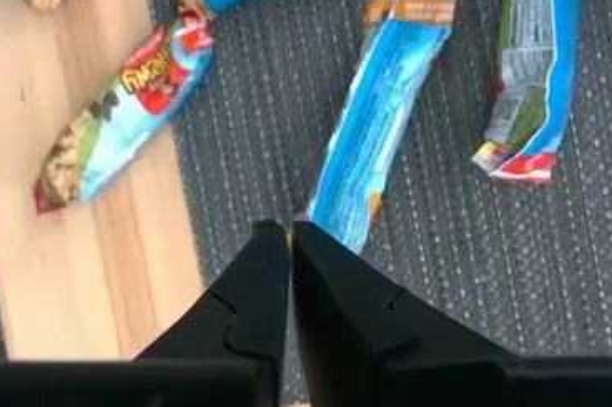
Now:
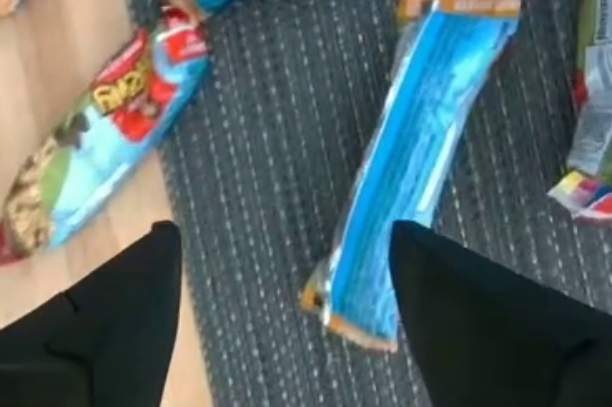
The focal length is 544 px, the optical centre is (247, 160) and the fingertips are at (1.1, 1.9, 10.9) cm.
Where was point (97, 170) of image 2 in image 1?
[123, 137]
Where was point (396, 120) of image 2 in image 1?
[358, 102]
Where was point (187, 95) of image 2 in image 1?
[196, 79]
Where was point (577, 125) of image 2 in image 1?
[494, 108]
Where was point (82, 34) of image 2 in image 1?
[109, 27]
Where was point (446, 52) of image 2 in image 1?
[397, 50]
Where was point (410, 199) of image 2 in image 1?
[368, 163]
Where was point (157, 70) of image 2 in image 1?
[174, 58]
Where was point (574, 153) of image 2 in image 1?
[490, 129]
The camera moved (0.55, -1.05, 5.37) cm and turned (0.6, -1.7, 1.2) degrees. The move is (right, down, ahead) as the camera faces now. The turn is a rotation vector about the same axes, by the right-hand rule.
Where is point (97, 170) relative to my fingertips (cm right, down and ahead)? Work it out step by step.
Same point in image 1: (123, 137)
Lens distortion: small
With the camera's turn undone = (123, 137) rotated by (-0.6, 1.7, -1.2) degrees = (140, 145)
Disparity in x = 140 - 97 = 43 px
Pixels from centre = 140 - 247 = -107 px
Depth = (focal length * move right - pixels from centre * move ahead) / disparity = (544 * 0.55 - (-107) * 5.37) / 43 = (299.2 - (-574.59)) / 43 = 873.79 / 43 = 20.3 cm
Right of the camera = (x - centre x) * depth / focal length = (97 - 247) * 20.3 / 544 = -5.6 cm
Down from the camera = (y - centre y) * depth / focal length = (170 - 160) * 20.3 / 544 = 0.4 cm
Offset = (right, down, depth) - fingertips = (-5.6, 0.4, 20.3) - (1.1, 1.9, 10.9) = (-6.7, -1.5, 9.4) cm
Between the fingers? no
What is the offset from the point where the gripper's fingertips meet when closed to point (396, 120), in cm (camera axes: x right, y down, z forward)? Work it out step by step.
Same point in image 1: (358, 102)
Lens distortion: small, but the parallax is too slight for a reliable depth
Depth by eye ≈ 17.1 cm
Right of the camera = (x - centre x) * depth / focal length = (396 - 247) * 17.1 / 544 = 4.7 cm
Down from the camera = (y - centre y) * depth / focal length = (120 - 160) * 17.1 / 544 = -1.3 cm
Offset = (right, down, depth) - fingertips = (4.7, -1.3, 17.1) - (1.1, 1.9, 10.9) = (3.6, -3.2, 6.2) cm
Between the fingers? no
